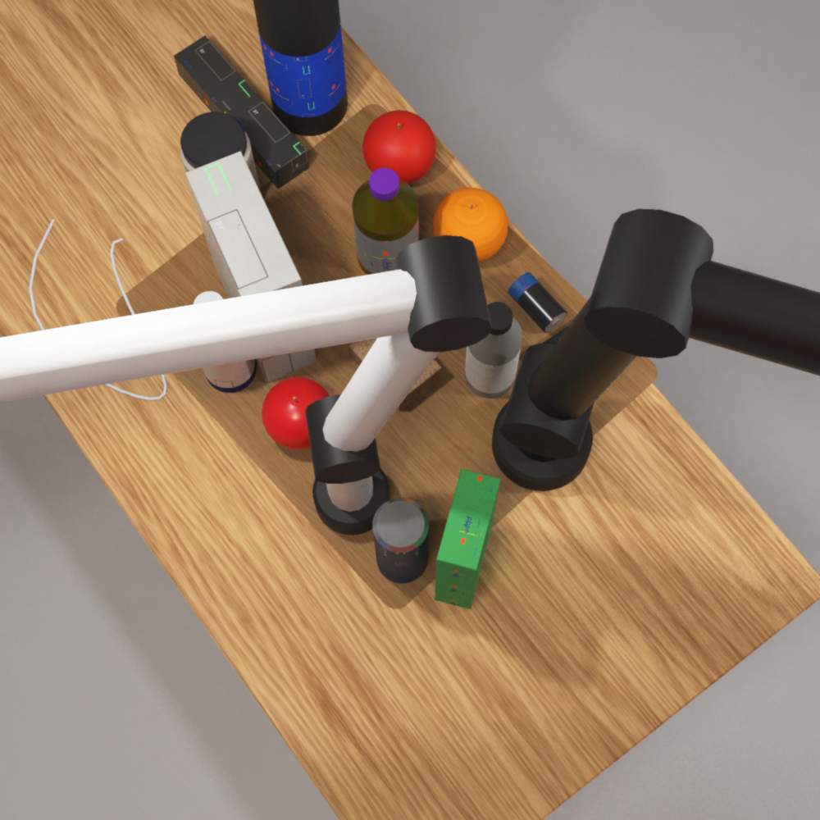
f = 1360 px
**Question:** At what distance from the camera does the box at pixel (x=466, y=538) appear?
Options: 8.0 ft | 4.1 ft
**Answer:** 4.1 ft

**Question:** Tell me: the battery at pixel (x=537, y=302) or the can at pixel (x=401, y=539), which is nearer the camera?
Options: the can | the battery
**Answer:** the can

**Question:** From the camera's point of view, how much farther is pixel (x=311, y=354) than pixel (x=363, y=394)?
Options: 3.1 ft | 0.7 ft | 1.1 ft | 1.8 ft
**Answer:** 1.1 ft

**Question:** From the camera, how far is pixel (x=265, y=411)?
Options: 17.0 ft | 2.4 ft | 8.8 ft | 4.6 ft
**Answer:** 4.6 ft

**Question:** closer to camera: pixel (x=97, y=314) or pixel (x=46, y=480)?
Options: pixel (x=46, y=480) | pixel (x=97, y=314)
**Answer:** pixel (x=97, y=314)

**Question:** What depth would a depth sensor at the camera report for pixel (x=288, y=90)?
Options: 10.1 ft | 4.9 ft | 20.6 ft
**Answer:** 4.9 ft

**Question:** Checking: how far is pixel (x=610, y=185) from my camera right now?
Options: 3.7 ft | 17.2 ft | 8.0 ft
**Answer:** 8.0 ft

